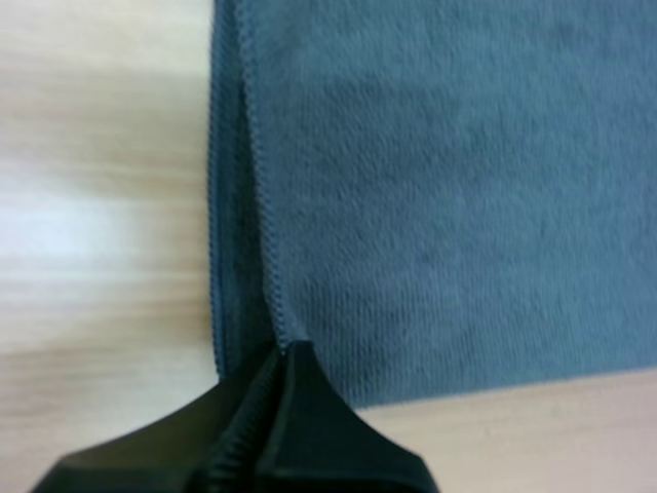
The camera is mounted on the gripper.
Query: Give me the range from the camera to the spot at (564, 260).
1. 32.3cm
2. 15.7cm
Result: 2. 15.7cm
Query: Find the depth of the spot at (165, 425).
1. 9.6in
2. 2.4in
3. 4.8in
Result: 2. 2.4in
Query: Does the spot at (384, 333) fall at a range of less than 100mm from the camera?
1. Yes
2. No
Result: 2. No
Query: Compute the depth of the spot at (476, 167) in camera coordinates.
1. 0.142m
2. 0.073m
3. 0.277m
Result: 1. 0.142m
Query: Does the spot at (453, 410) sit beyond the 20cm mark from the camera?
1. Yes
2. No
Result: 2. No
